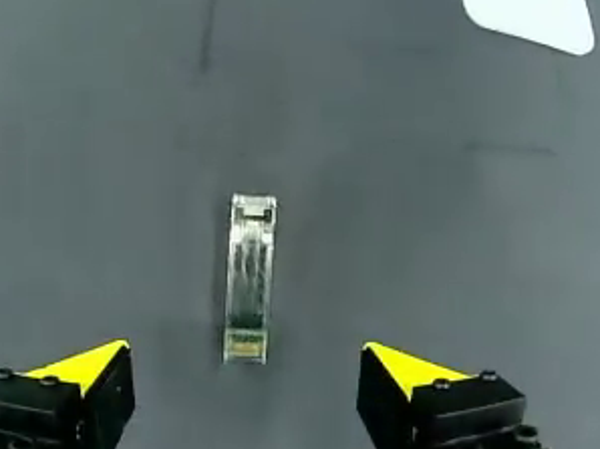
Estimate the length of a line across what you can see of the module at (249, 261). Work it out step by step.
Actual size ~ 5.8 cm
Edge pixels: (244, 360), (254, 195)
Size in pixels = sqrt((254 - 244)**2 + (360 - 195)**2) = 165 px
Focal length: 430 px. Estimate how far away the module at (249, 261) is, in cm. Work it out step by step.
Depth = focal length * actual size / size in pixels = 430 * 5.8 / 165 = 15.1 cm
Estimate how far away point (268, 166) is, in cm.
14.9
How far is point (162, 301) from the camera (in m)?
0.142
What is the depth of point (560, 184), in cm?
15.3
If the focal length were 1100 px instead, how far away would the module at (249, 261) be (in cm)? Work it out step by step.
Depth = focal length * actual size / size in pixels = 1100 * 5.8 / 165 = 38.7 cm
